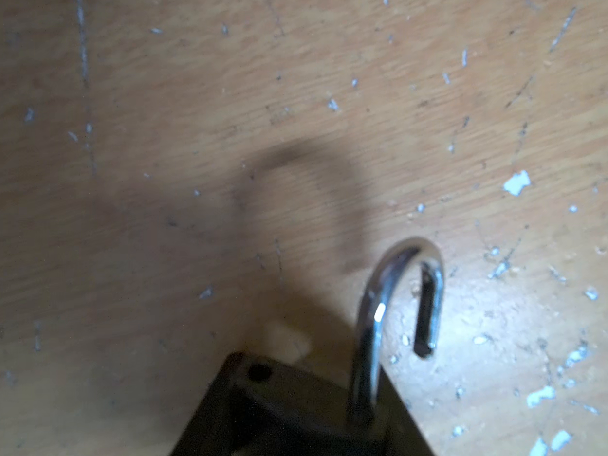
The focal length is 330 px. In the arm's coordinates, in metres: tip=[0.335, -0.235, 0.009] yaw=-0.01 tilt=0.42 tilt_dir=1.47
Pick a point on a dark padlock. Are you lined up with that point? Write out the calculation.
Dark padlock: at (297, 414)
Where the gripper would land: (295, 365)
Offset right in the picture ≈ -0.001 m
Offset up in the picture ≈ 0.007 m (measured parallel to the ground, though from here the point appears below the landing spot)
Picture right, in the arm's axes = (cos(yaw), sin(yaw)) = (cos(-0.01), sin(-0.01)) = (1.000, -0.010)
Picture up, in the arm's axes = (-sin(yaw), cos(yaw)) = (0.010, 1.000)
Move = offset right × picture right + offset up × picture up = -0.001 × (1.000, -0.010) + 0.007 × (0.010, 1.000) = (-0.001, 0.007) m
Goal = tip + move = (0.335, -0.235) + (-0.001, 0.007) = (0.334, -0.228) m
Length of the move = √((-0.001)² + 0.007²) = 0.007 m
Lined up (within 0.02 m)? 0.007 < 0.02, so yes
